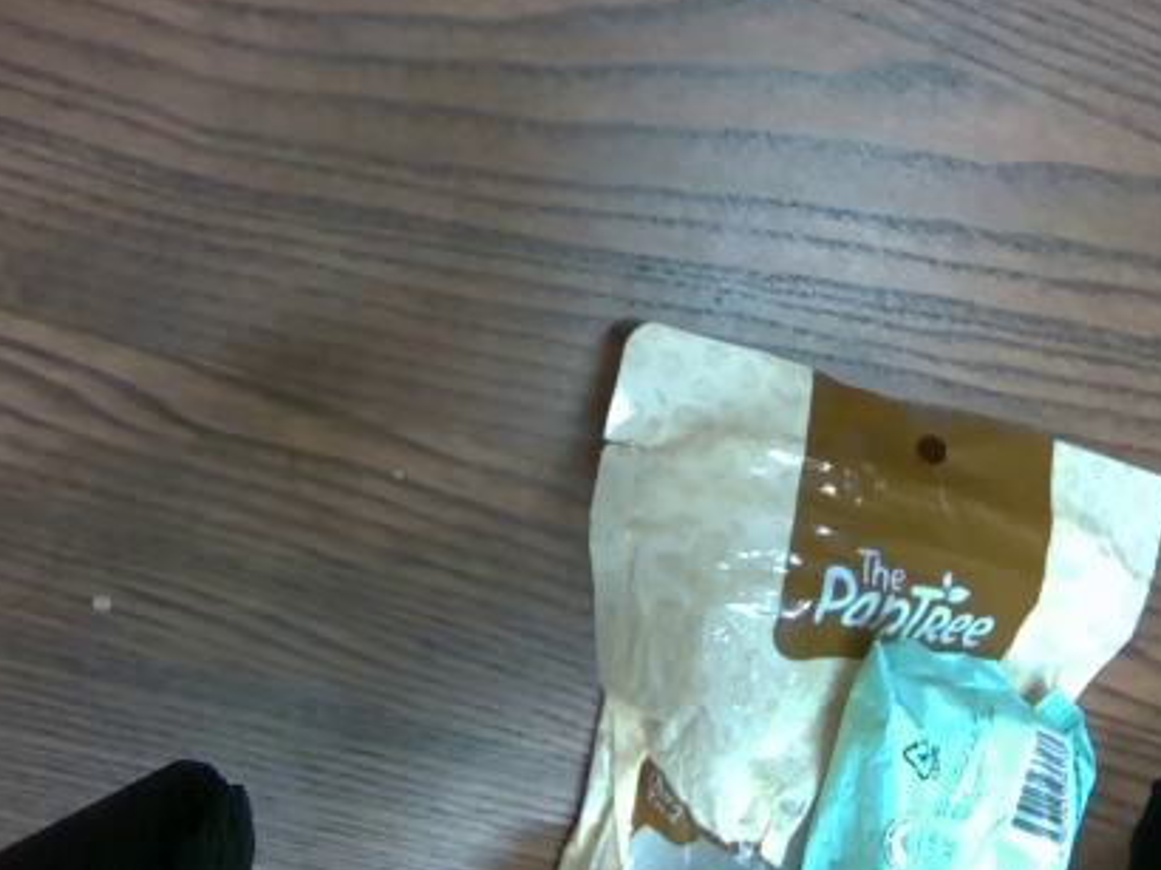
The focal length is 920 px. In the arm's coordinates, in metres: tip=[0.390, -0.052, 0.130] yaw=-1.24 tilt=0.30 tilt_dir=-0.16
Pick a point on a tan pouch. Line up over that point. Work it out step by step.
Tan pouch: at (828, 517)
Where the gripper would land: (606, 554)
Gap right in the image: about 0.048 m
Gap up in the image: about 0.009 m
Image right, in the arm's axes = (cos(yaw), sin(yaw)) = (cos(-1.24), sin(-1.24)) = (0.325, -0.946)
Image up, in the arm's axes = (-sin(yaw), cos(yaw)) = (0.946, 0.325)
Move = gap right * image right + gap up * image up = 0.048 * (0.325, -0.946) + 0.009 * (0.946, 0.325) = (0.024, -0.042) m
Target = tip + move = (0.390, -0.052) + (0.024, -0.042) = (0.414, -0.094) m
Distance to move = sqrt(0.024^2 + (-0.042)^2) = 0.048 m
Lined up before moving (within 0.02 m)? 0.048 >= 0.02, so no
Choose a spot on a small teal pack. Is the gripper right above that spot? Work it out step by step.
Small teal pack: at (947, 817)
Where the gripper would land: (606, 554)
Gap right in the image: about 0.072 m
Gap up in the image: about -0.055 m
Image right, in the arm's axes = (cos(yaw), sin(yaw)) = (cos(-1.24), sin(-1.24)) = (0.325, -0.946)
Image up, in the arm's axes = (-sin(yaw), cos(yaw)) = (0.946, 0.325)
Move = gap right * image right + gap up * image up = 0.072 * (0.325, -0.946) + (-0.055) * (0.946, 0.325) = (-0.029, -0.086) m
Target = tip + move = (0.390, -0.052) + (-0.029, -0.086) = (0.361, -0.138) m
Distance to move = sqrt((-0.029)^2 + (-0.086)^2) = 0.091 m
Lined up (within 0.02 m)? 0.091 >= 0.02, so no
